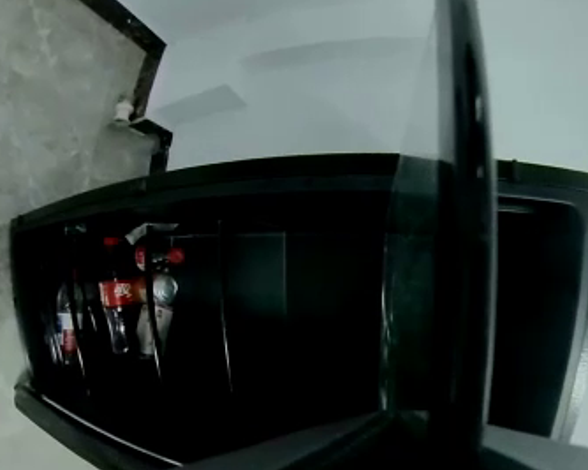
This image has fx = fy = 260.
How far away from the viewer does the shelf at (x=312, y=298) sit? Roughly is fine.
Roughly 21 inches
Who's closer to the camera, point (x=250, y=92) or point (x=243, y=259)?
Point (x=243, y=259)
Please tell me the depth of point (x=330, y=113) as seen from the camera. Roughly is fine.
Roughly 26 inches
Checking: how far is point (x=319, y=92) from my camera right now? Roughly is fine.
Roughly 27 inches
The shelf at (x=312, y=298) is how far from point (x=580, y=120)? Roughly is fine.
Roughly 32 inches
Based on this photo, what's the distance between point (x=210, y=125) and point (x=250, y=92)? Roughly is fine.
Roughly 6 inches
